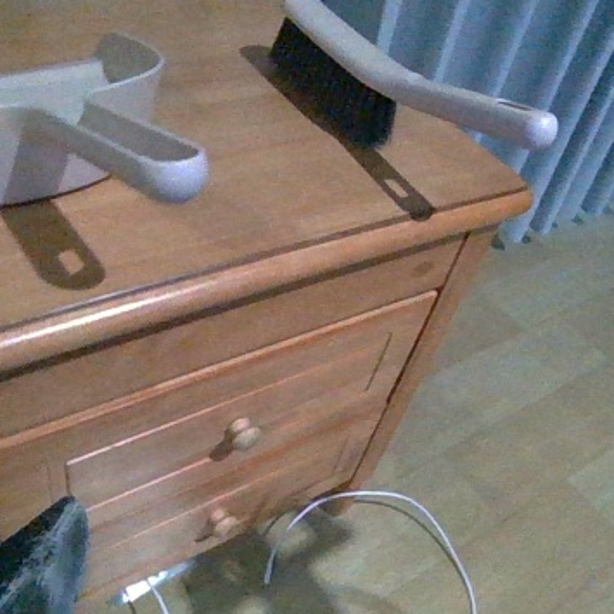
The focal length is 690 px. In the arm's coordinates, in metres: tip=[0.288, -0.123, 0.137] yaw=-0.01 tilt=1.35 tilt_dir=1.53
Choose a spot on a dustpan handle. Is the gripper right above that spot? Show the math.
Dustpan handle: at (163, 165)
Where the gripper would land: below the picture
Error right in the picture: about -0.056 m
Error up in the picture: about 0.196 m
Picture right, in the arm's axes = (cos(yaw), sin(yaw)) = (cos(-0.01), sin(-0.01)) = (1.000, -0.010)
Picture up, in the arm's axes = (-sin(yaw), cos(yaw)) = (0.010, 1.000)
Move = error right * picture right + error up * picture up = -0.056 * (1.000, -0.010) + 0.196 * (0.010, 1.000) = (-0.054, 0.197) m
New position = tip + move = (0.288, -0.123) + (-0.054, 0.197) = (0.234, 0.074) m
Length of the move = sqrt((-0.054)^2 + 0.197^2) = 0.204 m
Lined up (within 0.02 m)? 0.204 >= 0.02, so no
